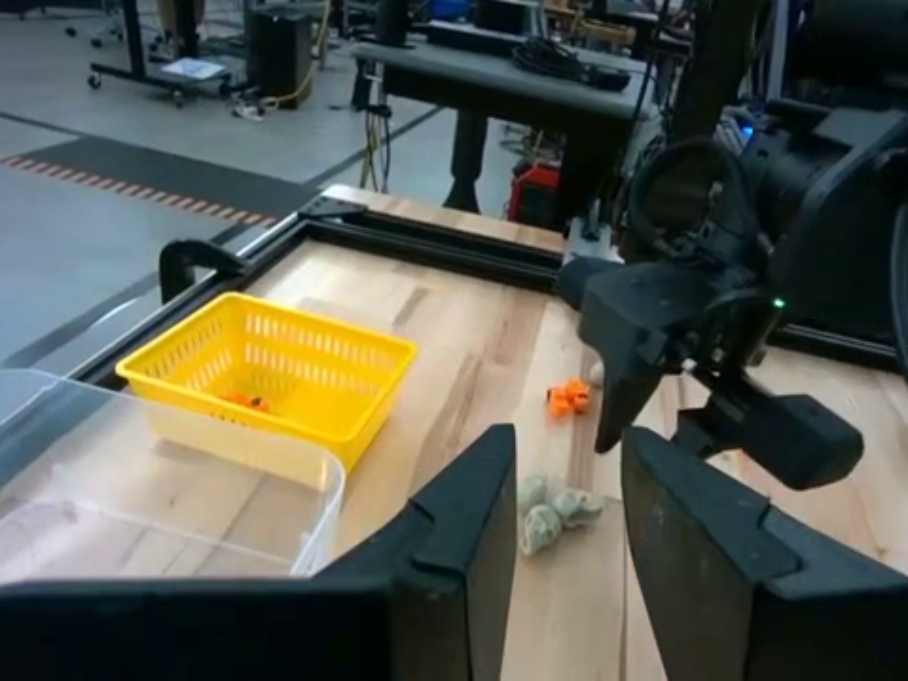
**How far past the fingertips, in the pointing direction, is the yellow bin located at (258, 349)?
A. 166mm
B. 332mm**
B

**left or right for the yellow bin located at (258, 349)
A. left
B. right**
A

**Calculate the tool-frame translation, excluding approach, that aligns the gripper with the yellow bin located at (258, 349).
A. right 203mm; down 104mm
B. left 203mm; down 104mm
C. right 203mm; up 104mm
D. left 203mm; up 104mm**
B

